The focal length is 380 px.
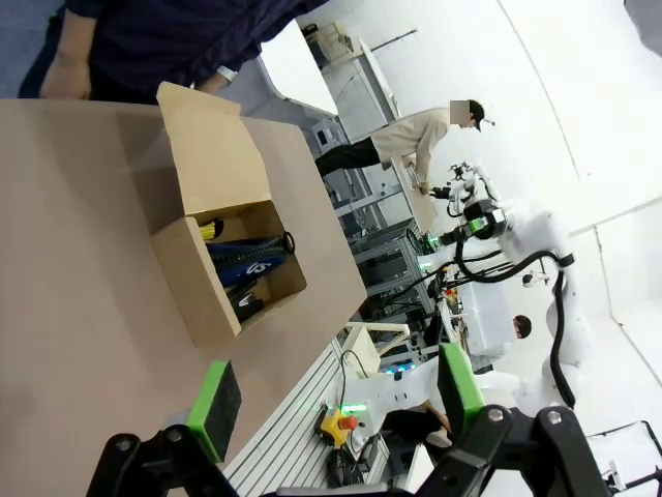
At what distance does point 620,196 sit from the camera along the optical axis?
3299 mm

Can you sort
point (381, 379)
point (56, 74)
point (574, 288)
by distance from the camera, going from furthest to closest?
point (381, 379) > point (574, 288) > point (56, 74)

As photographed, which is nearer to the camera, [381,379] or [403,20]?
[381,379]

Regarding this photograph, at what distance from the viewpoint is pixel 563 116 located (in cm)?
337.2

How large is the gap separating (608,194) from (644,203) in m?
0.50

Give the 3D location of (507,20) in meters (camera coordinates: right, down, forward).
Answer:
(1.957, -2.610, 3.301)

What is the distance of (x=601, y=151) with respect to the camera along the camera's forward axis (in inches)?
129.04

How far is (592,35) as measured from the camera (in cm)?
292.2

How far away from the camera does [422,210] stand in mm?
2668

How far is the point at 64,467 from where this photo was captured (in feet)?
0.93

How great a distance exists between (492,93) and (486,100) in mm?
113

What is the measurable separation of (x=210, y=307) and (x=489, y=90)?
13.520 feet

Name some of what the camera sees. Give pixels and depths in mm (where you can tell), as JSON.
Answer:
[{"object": "yellow-and-black utility knife", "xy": [209, 229]}, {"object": "black stapler", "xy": [249, 307], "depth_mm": 663}]

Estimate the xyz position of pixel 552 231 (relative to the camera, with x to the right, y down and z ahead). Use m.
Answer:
(0.509, -0.052, 0.765)

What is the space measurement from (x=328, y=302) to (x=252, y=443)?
39.7 cm

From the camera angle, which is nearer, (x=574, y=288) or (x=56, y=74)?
(x=56, y=74)

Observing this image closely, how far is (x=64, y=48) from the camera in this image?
40.9 cm

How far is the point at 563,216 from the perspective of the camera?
11.958ft
